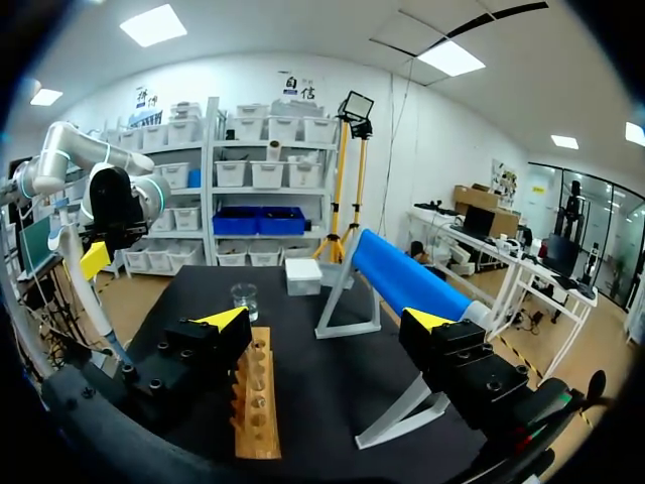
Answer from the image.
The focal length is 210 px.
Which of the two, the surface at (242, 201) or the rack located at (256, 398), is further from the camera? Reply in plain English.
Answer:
Between the surface at (242, 201) and the rack located at (256, 398), the greater distance from the camera belongs to the surface at (242, 201).
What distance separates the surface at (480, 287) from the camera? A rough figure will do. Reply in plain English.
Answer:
The camera's distance to the surface at (480, 287) comes out to 217 centimetres.
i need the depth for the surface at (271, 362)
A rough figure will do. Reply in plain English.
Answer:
The surface at (271, 362) lies at roughly 30 centimetres from the camera.
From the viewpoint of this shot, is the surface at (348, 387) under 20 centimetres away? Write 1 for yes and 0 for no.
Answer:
0
